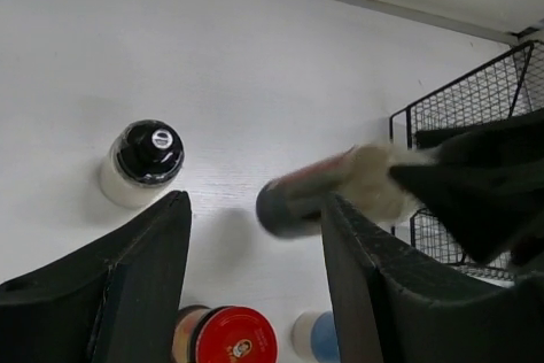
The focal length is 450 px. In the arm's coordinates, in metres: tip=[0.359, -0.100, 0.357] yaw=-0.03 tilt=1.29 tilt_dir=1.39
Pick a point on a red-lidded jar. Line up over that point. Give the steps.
Red-lidded jar: at (225, 347)
Spot straight below the gripper: (111, 280)
Offset right in the image ≈ 0.071 m
Offset up in the image ≈ -0.056 m
Image right, in the arm's axes = (cos(yaw), sin(yaw)) = (cos(-0.03), sin(-0.03)) = (1.000, -0.030)
Image up, in the arm's axes = (-sin(yaw), cos(yaw)) = (0.030, 1.000)
Move = offset right × image right + offset up × image up = 0.071 × (1.000, -0.030) + (-0.056) × (0.030, 1.000) = (0.069, -0.058) m
Goal = tip + move = (0.359, -0.100) + (0.069, -0.058) = (0.428, -0.158) m
Distance to move = √(0.069² + (-0.058)²) = 0.090 m
Lined up before the move (within 0.02 m)? 0.090 ≥ 0.02, so no
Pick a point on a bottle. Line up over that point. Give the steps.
Bottle: at (144, 161)
Spot straight below the gripper: (111, 280)
Offset right in the image ≈ 0.000 m
Offset up in the image ≈ 0.086 m
Image right, in the arm's axes = (cos(yaw), sin(yaw)) = (cos(-0.03), sin(-0.03)) = (1.000, -0.030)
Image up, in the arm's axes = (-sin(yaw), cos(yaw)) = (0.030, 1.000)
Move = offset right × image right + offset up × image up = 0.000 × (1.000, -0.030) + 0.086 × (0.030, 1.000) = (0.003, 0.086) m
Goal = tip + move = (0.359, -0.100) + (0.003, 0.086) = (0.362, -0.014) m
Distance to move = √(0.003² + 0.086²) = 0.086 m
Lined up before the move (within 0.02 m)? 0.086 ≥ 0.02, so no
